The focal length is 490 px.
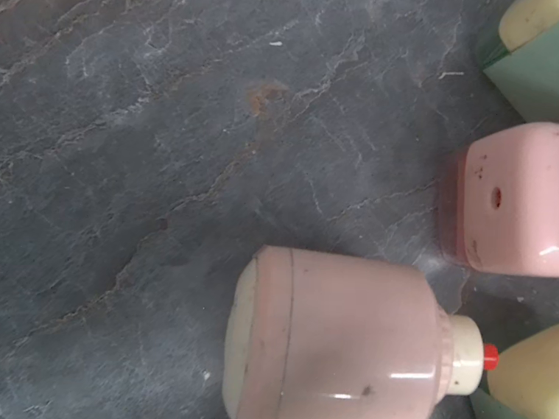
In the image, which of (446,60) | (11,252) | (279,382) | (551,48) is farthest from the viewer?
(446,60)

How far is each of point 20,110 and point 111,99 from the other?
1.38 inches

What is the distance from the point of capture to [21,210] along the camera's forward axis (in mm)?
223

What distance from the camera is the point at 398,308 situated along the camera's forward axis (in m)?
0.150

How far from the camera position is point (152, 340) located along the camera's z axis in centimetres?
22.5

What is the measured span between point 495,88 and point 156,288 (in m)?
0.191

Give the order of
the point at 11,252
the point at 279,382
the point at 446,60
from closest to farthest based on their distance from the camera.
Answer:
the point at 279,382 < the point at 11,252 < the point at 446,60

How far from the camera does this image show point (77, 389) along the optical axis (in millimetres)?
222

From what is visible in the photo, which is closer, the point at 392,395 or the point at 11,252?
the point at 392,395

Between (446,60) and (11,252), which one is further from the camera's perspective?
(446,60)

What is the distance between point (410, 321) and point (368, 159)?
10.5 cm

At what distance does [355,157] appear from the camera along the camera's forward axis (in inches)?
9.34

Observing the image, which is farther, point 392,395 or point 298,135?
point 298,135

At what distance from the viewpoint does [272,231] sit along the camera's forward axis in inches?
9.13

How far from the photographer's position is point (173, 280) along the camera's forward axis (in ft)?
0.745

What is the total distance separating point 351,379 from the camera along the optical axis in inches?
5.62

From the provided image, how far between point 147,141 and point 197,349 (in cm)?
8.8

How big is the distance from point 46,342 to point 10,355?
13mm

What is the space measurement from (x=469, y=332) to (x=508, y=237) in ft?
0.118

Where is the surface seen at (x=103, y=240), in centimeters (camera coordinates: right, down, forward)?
(-7.2, 1.1, 22.5)

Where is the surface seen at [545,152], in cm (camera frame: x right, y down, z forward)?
(9.6, -1.9, 16.4)

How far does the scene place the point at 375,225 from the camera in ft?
0.776

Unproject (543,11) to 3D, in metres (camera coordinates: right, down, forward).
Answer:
(0.108, -0.076, 0.183)
